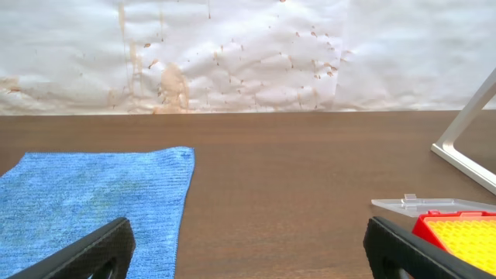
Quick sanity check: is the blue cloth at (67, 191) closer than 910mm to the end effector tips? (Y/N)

Y

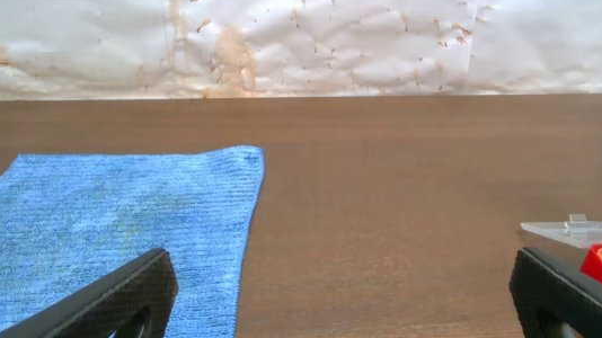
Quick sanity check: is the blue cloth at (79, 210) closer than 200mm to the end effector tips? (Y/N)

N

